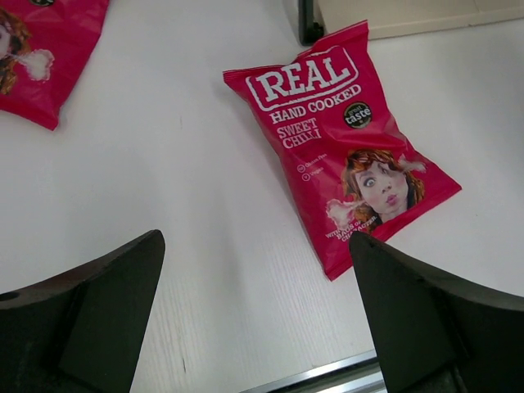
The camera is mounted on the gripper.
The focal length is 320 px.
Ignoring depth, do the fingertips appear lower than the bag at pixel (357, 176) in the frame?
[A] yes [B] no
A
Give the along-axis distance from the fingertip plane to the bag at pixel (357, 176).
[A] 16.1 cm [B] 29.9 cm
A
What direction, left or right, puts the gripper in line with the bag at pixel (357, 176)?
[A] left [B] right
B
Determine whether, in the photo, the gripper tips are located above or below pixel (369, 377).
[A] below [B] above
B
